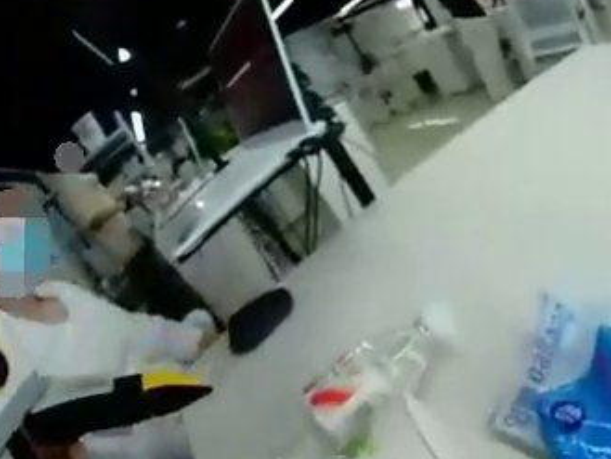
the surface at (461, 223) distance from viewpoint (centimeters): 40.9
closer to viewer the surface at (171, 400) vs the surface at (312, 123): surface at (171, 400)
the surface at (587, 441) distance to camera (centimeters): 13.2
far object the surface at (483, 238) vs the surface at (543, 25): surface at (543, 25)
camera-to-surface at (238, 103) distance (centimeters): 73.1
